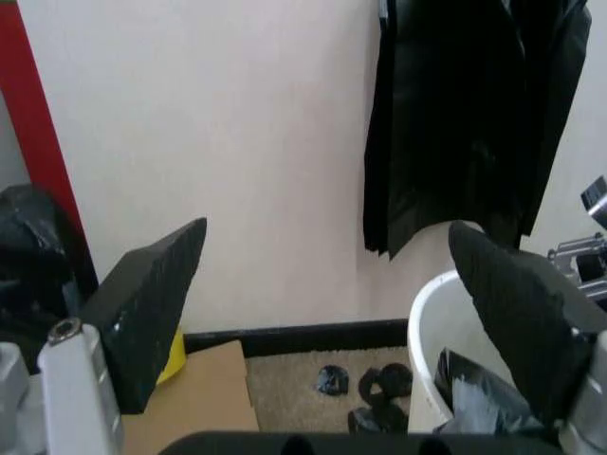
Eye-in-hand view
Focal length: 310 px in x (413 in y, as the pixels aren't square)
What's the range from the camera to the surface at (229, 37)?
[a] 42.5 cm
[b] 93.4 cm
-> a
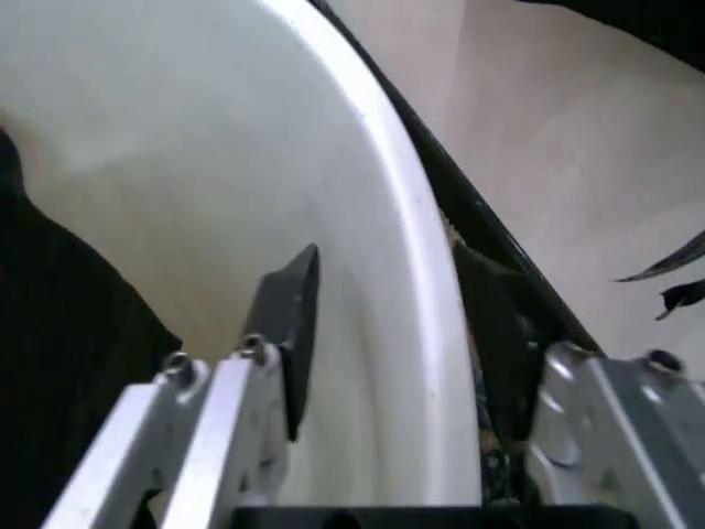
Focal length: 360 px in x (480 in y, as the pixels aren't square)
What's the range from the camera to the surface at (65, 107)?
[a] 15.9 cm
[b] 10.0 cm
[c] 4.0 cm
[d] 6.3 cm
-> a
